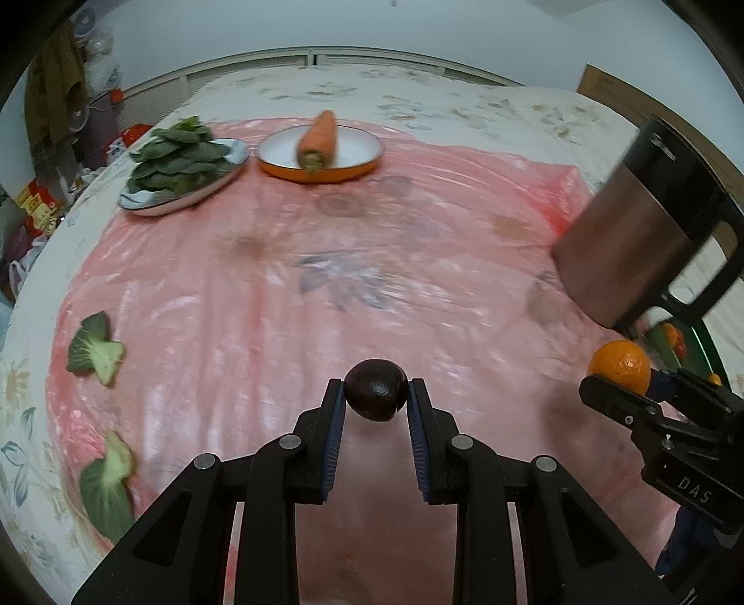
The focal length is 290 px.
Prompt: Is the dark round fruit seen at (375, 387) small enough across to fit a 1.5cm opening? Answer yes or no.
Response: no

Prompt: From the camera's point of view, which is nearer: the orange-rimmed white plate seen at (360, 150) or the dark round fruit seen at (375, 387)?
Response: dark round fruit

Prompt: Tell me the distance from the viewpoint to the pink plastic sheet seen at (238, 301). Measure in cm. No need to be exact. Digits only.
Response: 19

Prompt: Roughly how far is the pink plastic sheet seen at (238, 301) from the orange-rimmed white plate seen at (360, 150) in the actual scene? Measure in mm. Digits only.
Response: 274

